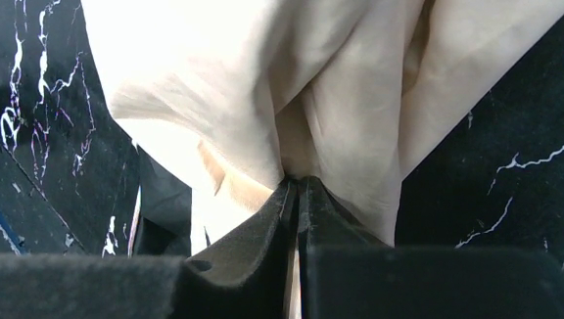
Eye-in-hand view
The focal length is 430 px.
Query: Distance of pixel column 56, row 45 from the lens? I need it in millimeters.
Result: 254mm
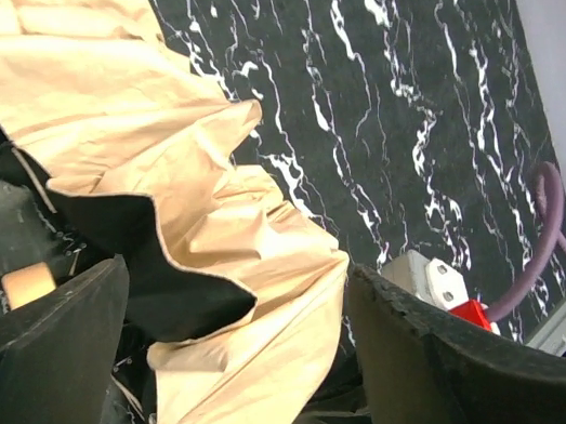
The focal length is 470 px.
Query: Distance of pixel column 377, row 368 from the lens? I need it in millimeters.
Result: 116mm
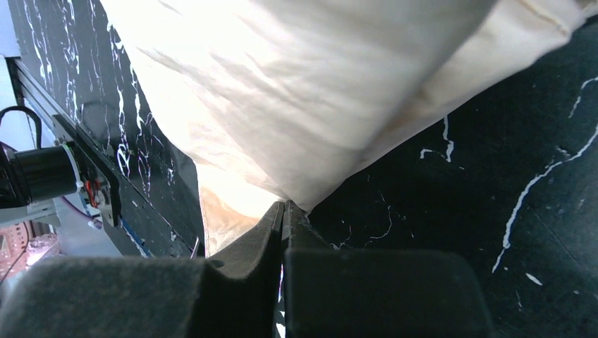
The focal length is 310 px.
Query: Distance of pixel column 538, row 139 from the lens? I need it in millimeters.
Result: 83mm
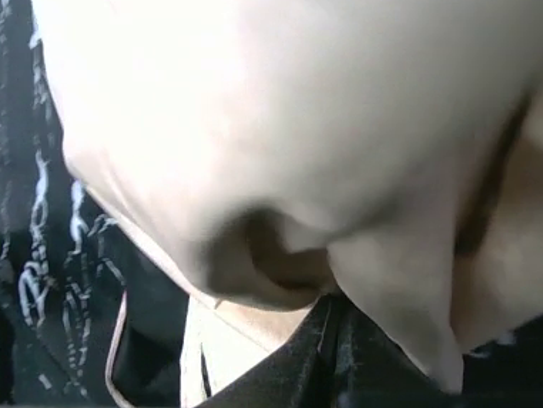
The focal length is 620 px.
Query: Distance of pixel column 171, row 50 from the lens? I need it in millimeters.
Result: 111mm
